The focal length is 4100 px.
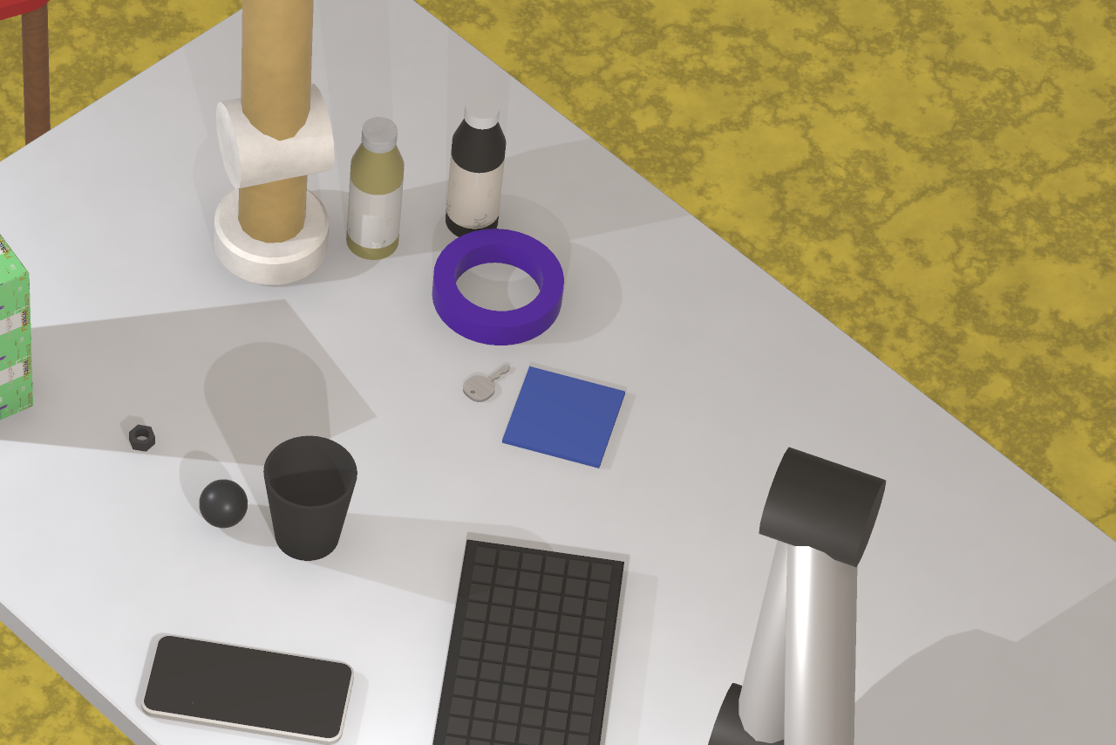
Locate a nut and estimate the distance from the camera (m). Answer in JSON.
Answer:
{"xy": [142, 443], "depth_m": 3.389}

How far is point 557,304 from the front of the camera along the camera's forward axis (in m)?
3.51

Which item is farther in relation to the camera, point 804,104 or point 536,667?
point 804,104

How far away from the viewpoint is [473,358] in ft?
11.45

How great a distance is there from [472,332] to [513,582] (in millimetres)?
271

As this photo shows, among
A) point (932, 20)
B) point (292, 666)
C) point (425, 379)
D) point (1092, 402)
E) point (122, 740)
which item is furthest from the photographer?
point (932, 20)

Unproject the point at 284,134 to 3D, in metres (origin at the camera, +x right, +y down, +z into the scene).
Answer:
(-0.227, -0.198, 3.410)

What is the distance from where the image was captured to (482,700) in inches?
127.77

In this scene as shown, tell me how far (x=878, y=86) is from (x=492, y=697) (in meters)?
1.88

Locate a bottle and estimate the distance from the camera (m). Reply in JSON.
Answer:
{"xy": [476, 167], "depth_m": 3.505}

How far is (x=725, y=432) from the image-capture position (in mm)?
3460

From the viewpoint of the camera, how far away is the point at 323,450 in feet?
10.89

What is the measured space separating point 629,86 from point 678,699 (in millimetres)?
1761

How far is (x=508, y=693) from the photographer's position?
324.8cm

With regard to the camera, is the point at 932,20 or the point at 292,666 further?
the point at 932,20

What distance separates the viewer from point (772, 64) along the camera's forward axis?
4.98m

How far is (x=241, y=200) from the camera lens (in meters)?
3.50

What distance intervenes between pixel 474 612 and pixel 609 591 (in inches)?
4.48

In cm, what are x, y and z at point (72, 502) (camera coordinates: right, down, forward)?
(-39.7, 10.6, 335.8)
